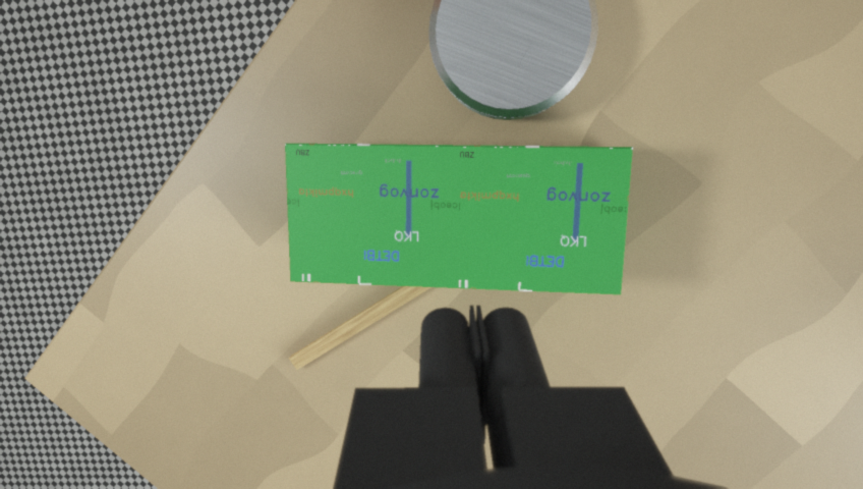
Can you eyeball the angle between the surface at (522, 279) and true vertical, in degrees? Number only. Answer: 90
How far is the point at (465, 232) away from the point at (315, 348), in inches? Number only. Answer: 6
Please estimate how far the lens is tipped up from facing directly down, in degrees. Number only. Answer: 12
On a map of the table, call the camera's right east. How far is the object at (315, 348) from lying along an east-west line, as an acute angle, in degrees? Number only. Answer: 33
